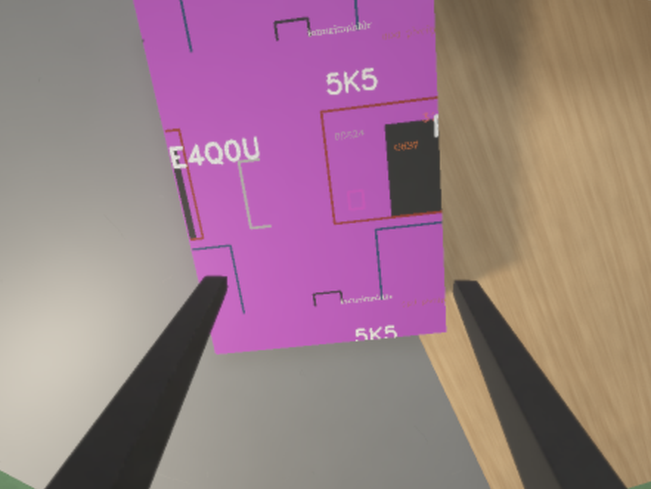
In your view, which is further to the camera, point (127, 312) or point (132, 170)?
point (127, 312)

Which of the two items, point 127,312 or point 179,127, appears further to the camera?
point 127,312

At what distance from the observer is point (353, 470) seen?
1.157ft

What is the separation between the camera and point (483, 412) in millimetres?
332

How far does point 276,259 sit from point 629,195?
0.191 meters

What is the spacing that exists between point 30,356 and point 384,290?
8.88 inches

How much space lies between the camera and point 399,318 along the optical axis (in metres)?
0.269

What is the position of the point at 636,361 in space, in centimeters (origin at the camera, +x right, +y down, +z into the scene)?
(18.9, 7.1, 31.7)

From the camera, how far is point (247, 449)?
0.346m

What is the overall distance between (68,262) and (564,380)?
30.6cm

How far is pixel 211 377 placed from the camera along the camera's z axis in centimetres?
32.3

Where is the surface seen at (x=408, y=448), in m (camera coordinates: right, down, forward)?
(0.055, 0.135, 0.345)

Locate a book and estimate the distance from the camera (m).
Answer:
(306, 144), 0.233 m

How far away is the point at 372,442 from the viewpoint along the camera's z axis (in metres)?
0.343

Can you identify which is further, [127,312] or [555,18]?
[127,312]

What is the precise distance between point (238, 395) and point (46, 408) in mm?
126

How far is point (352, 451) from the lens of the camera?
346mm

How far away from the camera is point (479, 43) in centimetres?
24.6
